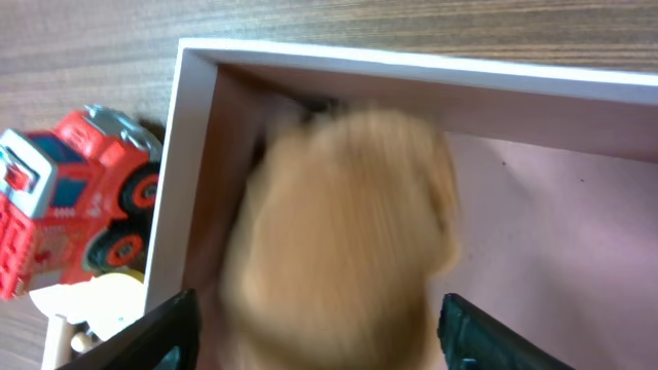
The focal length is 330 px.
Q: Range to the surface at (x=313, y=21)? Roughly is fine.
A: 17 cm
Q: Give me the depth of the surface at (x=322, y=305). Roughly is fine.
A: 9 cm
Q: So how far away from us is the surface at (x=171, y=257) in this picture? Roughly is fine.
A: 10 cm
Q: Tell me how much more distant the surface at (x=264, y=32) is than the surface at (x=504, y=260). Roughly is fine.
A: 4 cm
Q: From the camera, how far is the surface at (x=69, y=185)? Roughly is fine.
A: 16 cm
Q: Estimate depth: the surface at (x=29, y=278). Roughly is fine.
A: 16 cm
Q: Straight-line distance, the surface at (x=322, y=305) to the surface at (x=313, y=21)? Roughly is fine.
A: 14 cm
